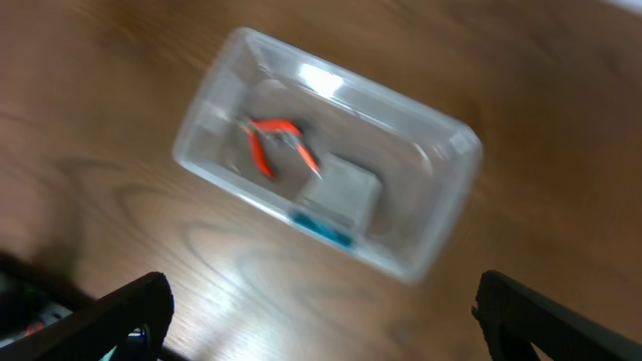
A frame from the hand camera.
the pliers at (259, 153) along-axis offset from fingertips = 37.4 cm
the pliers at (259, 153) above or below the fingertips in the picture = above
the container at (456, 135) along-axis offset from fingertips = 29.7 cm
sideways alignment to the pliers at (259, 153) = left by 8.8 cm
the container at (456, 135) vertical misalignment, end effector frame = down by 4.1 cm
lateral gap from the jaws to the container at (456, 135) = right by 16.1 cm
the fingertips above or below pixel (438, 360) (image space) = above
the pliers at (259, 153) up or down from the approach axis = down
